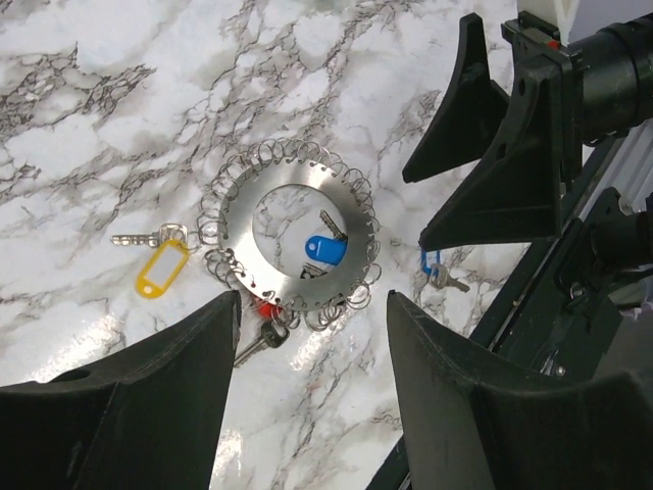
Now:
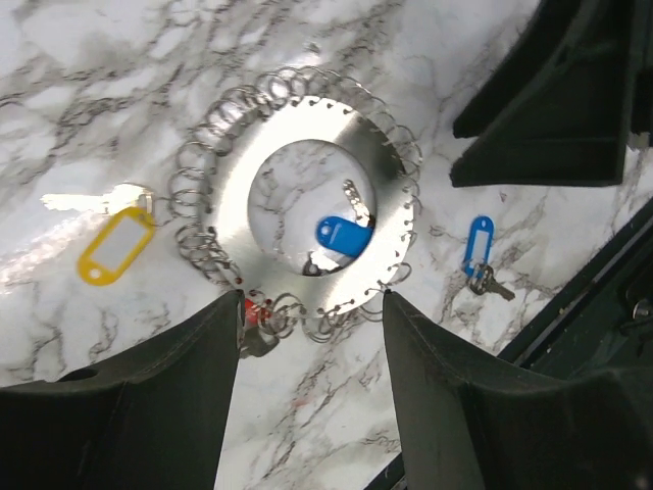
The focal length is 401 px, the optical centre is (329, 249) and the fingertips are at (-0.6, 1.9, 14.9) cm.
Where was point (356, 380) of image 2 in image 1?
[356, 365]
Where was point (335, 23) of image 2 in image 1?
[295, 111]
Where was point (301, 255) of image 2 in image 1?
[296, 266]
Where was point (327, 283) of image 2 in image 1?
[319, 283]
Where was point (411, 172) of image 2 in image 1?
[365, 199]
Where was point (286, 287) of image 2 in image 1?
[288, 288]
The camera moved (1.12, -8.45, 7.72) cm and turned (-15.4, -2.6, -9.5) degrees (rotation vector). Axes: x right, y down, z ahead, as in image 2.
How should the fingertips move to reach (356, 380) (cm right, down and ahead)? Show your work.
In image 1: (356, 365)
Lens distortion: small
Without the rotation = (356, 365) rotated by (15.4, 2.6, 9.5) degrees = (363, 259)
Shift in y = 259 - 380 = -121 px
Pixels from centre = 259 - 249 = 10 px
Depth = (focal length * move down - pixels from centre * move ahead) / shift = (401 * (-8.45) - 10 * 7.72) / (-121) = (-3388.45 - 77.2) / (-121) = -3465.65 / (-121) = 28.6 cm
Right of the camera = (x - centre x) * depth / focal length = (356 - 329) * 28.6 / 401 = 1.9 cm
Down from the camera = (y - centre y) * depth / focal length = (380 - 249) * 28.6 / 401 = 9.3 cm
From the fingertips = (right, down, depth) - fingertips = (1.9, 9.3, 28.6) - (-0.6, 1.9, 14.9) = (2.5, 7.4, 13.7) cm
Between the fingers? no
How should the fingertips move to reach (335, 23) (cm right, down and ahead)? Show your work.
In image 1: (295, 111)
Lens distortion: small
Without the rotation = (295, 111) rotated by (15.4, 2.6, 9.5) degrees = (346, -28)
Shift in y = -28 - 23 = -51 px
Pixels from centre = -28 - 249 = -277 px
Depth = (focal length * move down - pixels from centre * move ahead) / shift = (401 * (-8.45) - (-277) * 7.72) / (-51) = (-3388.45 - (-2138.44)) / (-51) = -1250.01 / (-51) = 24.5 cm
Right of the camera = (x - centre x) * depth / focal length = (335 - 329) * 24.5 / 401 = 0.4 cm
Down from the camera = (y - centre y) * depth / focal length = (23 - 249) * 24.5 / 401 = -13.8 cm
From the fingertips = (right, down, depth) - fingertips = (0.4, -13.8, 24.5) - (-0.6, 1.9, 14.9) = (1.0, -15.7, 9.6) cm
Between the fingers? no
